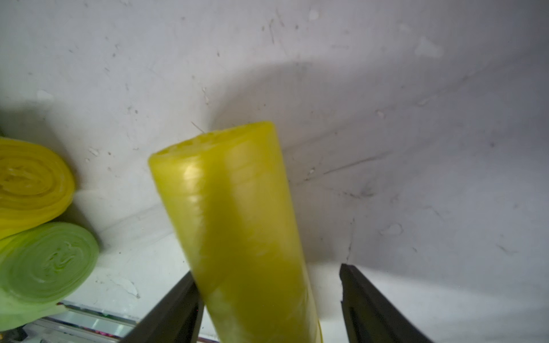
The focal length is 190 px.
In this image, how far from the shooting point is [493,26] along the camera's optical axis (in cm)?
6.6

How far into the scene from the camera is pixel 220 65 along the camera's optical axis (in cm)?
8.7

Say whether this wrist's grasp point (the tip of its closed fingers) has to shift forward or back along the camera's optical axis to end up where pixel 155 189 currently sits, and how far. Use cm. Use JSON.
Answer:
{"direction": "forward", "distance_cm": 2.2}

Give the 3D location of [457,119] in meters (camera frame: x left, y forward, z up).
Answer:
(-0.074, 0.076, 0.018)

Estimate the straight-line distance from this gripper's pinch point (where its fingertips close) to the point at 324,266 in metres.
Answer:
0.03

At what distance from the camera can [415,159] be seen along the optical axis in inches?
3.29

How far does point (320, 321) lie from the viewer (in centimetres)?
12.6

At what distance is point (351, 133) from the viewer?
0.280 feet

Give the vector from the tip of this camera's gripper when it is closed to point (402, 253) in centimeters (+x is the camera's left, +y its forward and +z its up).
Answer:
(-6.7, 0.3, 1.0)

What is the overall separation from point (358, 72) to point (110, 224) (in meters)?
0.18

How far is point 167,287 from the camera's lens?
0.15m

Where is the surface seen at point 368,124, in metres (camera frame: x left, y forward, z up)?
(-0.042, 0.083, 0.018)

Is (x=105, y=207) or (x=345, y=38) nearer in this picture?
(x=345, y=38)

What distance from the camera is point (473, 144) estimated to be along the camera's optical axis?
78 millimetres

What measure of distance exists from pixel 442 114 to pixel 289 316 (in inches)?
3.86

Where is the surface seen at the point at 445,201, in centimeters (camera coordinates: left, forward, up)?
(-7.8, 8.6, -1.4)

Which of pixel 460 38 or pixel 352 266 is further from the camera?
pixel 352 266

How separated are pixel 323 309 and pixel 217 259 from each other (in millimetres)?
91

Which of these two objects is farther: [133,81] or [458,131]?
[133,81]

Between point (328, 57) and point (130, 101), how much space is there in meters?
0.10

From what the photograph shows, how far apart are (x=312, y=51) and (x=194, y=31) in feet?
0.17

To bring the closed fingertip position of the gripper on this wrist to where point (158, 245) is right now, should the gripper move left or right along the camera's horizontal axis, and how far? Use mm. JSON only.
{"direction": "left", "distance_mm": 78}

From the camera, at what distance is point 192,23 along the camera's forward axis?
0.275 ft

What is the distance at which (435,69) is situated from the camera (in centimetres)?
7.2

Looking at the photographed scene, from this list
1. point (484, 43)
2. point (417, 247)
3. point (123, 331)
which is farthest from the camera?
point (123, 331)

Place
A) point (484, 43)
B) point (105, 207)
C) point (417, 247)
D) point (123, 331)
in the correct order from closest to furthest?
point (484, 43) → point (417, 247) → point (105, 207) → point (123, 331)

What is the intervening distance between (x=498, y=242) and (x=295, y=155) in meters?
0.10
